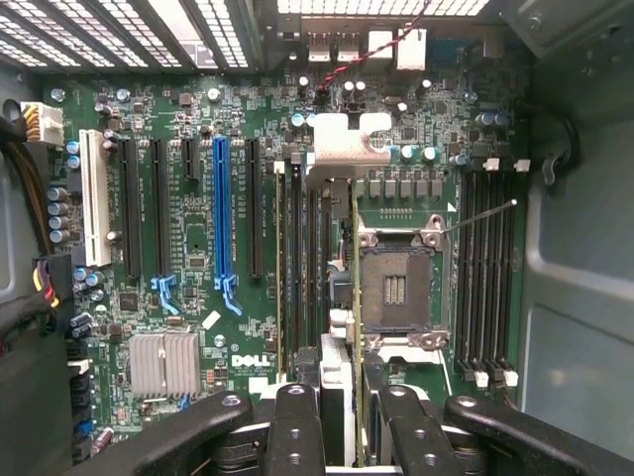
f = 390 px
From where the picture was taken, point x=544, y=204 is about 25.8 cm away.
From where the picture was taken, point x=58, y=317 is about 24.3 cm away.
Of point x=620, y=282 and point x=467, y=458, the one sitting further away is point x=620, y=282.
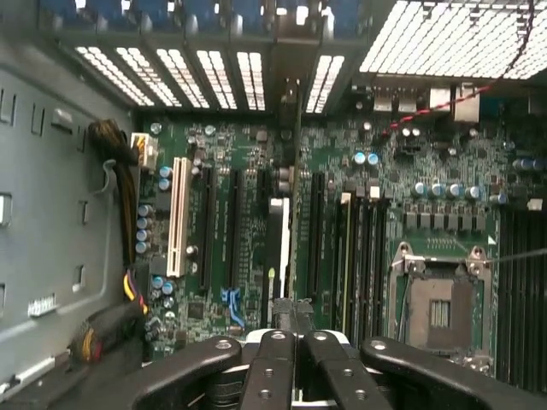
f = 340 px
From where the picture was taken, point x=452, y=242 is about 25.2 cm away.
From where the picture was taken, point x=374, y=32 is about 17.5 cm away.
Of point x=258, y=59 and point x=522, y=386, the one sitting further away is point x=522, y=386.
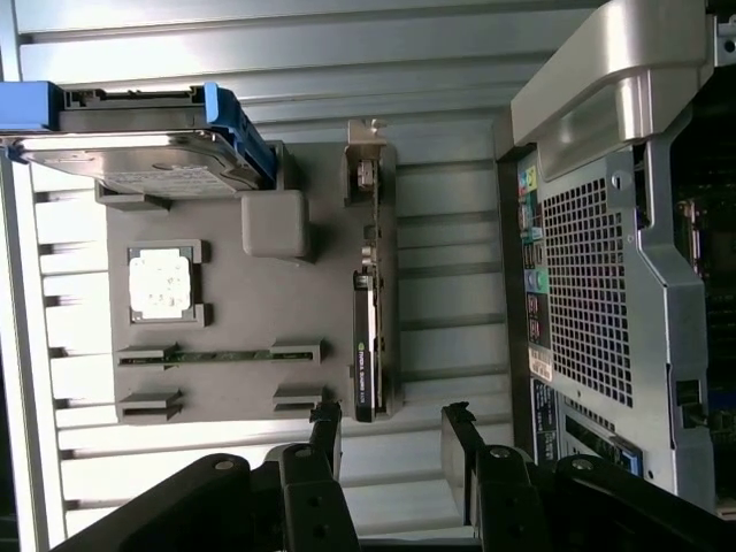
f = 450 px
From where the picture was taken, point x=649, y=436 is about 19.8 cm away.
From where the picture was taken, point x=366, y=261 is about 27.0 cm away.
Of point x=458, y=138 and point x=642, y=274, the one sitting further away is point x=458, y=138.
